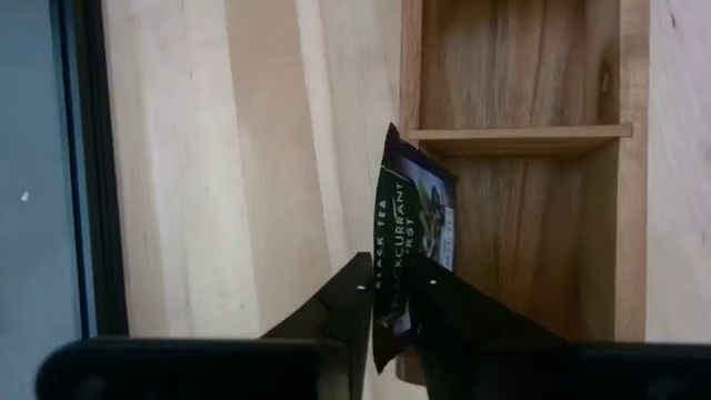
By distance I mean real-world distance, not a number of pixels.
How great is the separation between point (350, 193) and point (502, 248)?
0.260ft

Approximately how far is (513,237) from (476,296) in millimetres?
94

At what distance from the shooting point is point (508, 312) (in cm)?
6.7

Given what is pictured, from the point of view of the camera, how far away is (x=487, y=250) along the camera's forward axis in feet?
0.526

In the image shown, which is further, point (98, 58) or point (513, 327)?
point (98, 58)

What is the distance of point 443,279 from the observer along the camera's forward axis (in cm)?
8.2

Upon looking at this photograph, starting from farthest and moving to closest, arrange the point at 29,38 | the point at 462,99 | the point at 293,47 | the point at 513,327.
the point at 29,38 > the point at 293,47 > the point at 462,99 > the point at 513,327

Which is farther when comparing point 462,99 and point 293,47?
point 293,47

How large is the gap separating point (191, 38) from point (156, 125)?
0.198ft

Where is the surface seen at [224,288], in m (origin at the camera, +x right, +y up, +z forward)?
(-0.079, -0.050, 0.211)

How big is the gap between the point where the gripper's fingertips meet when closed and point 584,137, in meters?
0.075

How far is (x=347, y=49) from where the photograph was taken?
195 mm

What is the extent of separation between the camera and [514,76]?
162 mm

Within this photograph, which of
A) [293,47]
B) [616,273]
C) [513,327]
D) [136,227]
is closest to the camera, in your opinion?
[513,327]

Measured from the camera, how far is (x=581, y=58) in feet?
0.501

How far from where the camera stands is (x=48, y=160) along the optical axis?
0.789 feet

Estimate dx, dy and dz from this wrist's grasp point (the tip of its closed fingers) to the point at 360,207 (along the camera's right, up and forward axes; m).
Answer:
(-0.009, 0.017, 0.079)

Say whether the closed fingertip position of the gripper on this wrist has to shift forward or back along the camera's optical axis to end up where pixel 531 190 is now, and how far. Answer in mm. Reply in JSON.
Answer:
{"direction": "forward", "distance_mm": 46}

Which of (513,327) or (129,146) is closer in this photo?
(513,327)

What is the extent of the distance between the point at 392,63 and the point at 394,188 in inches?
4.32

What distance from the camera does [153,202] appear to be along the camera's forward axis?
0.757 feet

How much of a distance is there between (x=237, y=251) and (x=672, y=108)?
22.2cm

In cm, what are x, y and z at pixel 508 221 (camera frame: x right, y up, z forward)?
(6.6, -0.8, 15.8)

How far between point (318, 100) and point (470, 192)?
9.7 centimetres

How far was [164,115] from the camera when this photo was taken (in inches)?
9.12

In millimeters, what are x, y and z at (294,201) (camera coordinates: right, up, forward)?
(-35, 1, 201)

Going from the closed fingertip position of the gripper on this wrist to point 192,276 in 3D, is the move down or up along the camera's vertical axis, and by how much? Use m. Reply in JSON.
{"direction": "down", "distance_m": 0.025}
